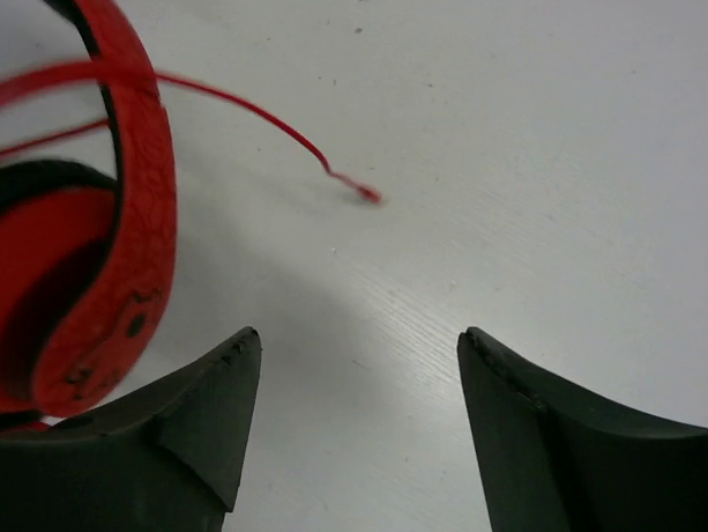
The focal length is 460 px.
**Question:** 20 cm — is point 645,347 closer than that to the camera? Reply YES or NO.
**Answer:** NO

**Question:** From the camera's point of view, is point 404,274 more than 17 cm away? Reply YES or NO.
**Answer:** YES

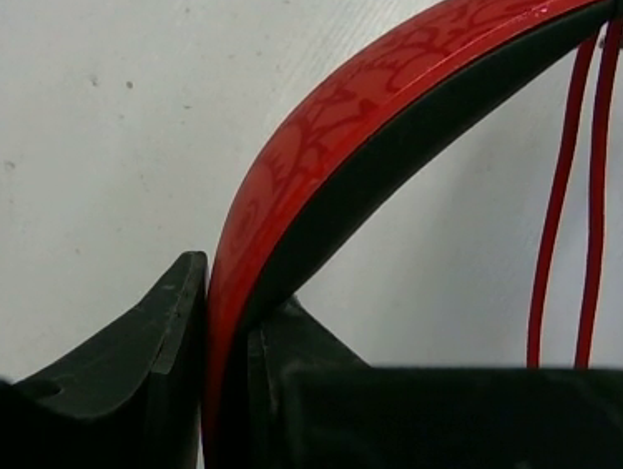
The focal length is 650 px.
**Question:** 100 cm — is point 92,185 closer than that to the camera? Reply YES or NO.
**Answer:** YES

**Question:** From the camera's point of view, is point 208,406 more than 20 cm away? Reply YES or NO.
**Answer:** NO

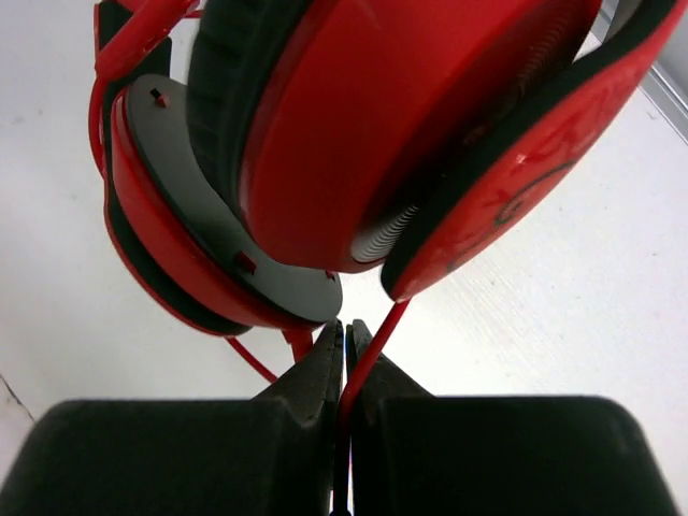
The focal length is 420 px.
**Question:** 70 cm — is point 673,202 closer than that to the camera? Reply YES or NO.
**Answer:** YES

**Question:** From the camera's point of view, is point 95,221 more than 20 cm away? Reply YES or NO.
**Answer:** YES

